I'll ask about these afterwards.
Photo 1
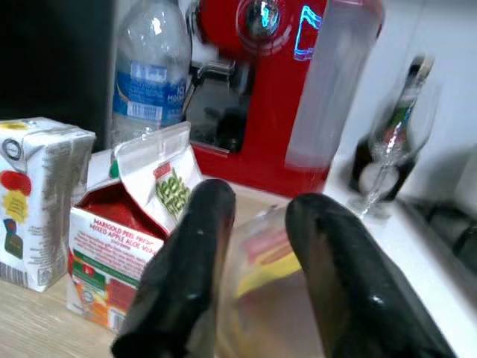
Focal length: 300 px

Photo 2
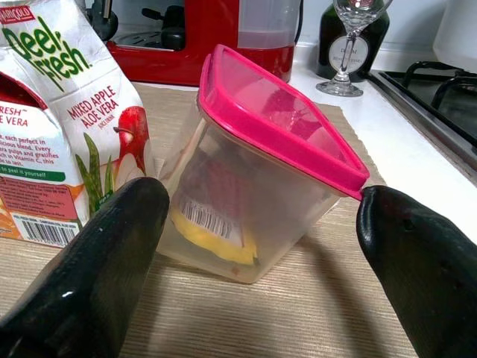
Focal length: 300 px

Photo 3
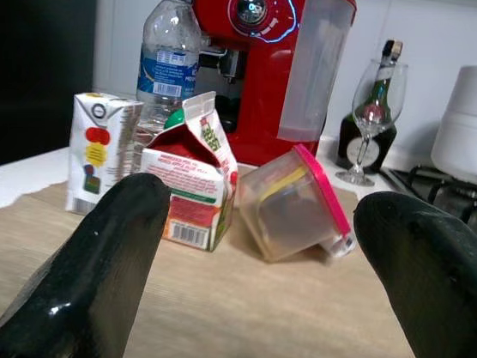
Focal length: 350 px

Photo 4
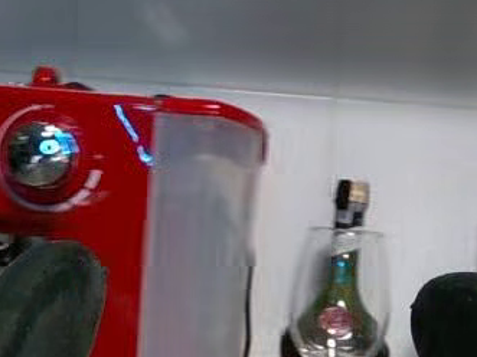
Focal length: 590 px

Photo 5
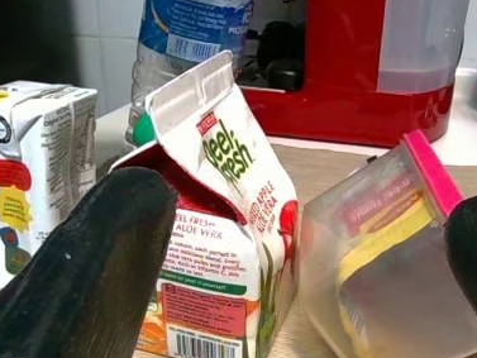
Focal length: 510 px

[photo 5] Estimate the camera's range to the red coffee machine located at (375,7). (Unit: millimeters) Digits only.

394

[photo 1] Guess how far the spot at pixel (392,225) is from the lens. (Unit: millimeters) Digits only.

415

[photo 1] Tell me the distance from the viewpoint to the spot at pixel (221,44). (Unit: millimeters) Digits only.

394

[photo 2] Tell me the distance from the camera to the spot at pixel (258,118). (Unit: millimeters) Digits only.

81

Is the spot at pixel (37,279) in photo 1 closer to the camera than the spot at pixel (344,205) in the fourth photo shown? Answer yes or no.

Yes.

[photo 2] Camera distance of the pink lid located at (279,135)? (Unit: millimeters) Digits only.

83

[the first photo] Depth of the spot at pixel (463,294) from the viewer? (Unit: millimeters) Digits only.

285

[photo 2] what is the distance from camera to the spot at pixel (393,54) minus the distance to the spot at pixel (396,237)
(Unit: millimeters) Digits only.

432

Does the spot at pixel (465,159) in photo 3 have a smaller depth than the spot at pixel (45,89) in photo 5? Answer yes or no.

No.

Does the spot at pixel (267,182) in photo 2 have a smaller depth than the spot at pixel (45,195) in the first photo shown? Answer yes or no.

Yes.

